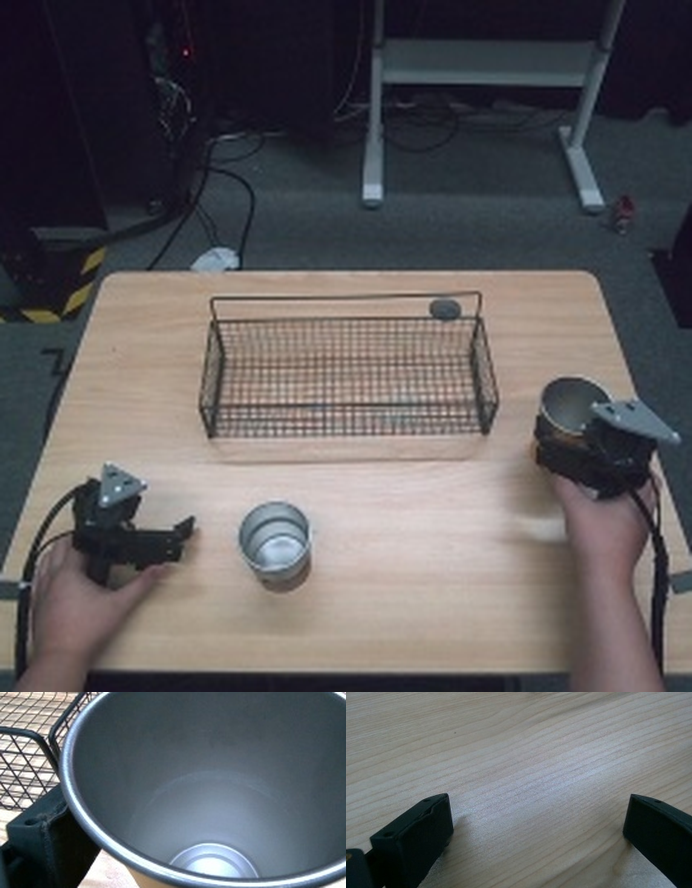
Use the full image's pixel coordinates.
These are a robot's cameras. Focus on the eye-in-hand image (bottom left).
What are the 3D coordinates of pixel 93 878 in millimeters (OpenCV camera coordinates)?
(-45, 50, 167)

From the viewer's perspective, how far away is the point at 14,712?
27.9cm

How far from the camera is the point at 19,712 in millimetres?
278

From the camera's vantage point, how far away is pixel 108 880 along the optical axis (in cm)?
16.6

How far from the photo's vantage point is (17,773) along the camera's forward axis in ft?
0.741

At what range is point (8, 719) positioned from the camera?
0.271 metres

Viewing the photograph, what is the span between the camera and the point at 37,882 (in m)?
0.071

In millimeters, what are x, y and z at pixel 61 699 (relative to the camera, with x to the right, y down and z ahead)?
(-114, -94, 291)

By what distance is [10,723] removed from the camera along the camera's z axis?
26.7cm

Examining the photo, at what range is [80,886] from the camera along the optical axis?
165 millimetres
